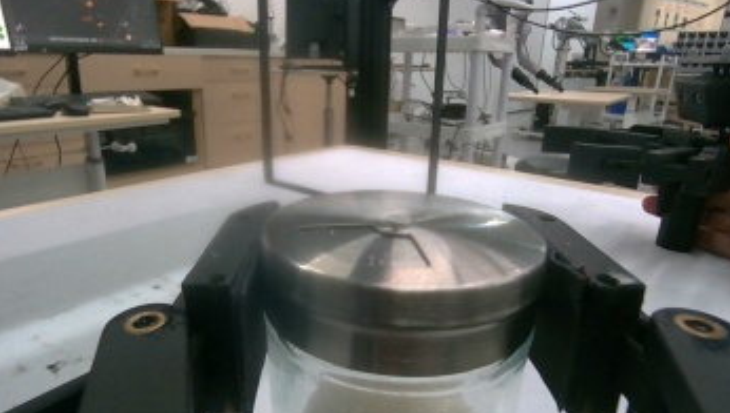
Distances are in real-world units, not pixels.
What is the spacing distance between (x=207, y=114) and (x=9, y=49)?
5.170 ft

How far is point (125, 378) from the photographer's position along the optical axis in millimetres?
55

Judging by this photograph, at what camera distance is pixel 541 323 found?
86 millimetres

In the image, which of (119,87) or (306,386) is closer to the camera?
(306,386)

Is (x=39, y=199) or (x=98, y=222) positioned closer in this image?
(x=98, y=222)

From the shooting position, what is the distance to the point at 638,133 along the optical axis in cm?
36.2

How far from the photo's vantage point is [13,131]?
1.02 meters

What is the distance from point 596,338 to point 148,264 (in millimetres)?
279

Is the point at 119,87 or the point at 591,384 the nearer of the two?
the point at 591,384

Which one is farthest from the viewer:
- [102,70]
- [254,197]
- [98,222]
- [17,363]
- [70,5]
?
[102,70]

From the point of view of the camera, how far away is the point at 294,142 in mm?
2189

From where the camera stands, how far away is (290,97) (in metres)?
2.11

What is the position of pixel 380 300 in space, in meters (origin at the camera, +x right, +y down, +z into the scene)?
(0.002, 0.013, 0.066)

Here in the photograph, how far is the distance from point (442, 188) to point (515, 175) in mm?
119

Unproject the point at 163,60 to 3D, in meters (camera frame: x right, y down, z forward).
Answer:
(-1.135, -0.825, 2.521)

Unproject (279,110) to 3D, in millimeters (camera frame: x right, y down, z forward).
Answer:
(-394, -440, 2090)

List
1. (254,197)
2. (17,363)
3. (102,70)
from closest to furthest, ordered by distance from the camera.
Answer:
1. (17,363)
2. (254,197)
3. (102,70)

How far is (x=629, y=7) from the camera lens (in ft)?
21.67

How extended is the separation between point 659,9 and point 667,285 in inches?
310.15

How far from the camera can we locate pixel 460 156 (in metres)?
1.82

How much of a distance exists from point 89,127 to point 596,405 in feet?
4.40

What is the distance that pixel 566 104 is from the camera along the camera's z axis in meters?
2.67

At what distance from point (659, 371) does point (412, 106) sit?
2053 millimetres
